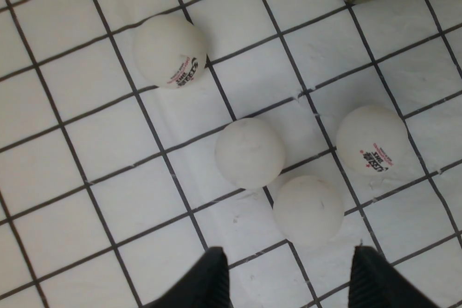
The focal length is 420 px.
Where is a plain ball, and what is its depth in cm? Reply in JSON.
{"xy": [250, 151], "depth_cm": 22.0}
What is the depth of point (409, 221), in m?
0.26
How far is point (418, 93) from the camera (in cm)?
26.7
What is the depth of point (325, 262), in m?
0.25
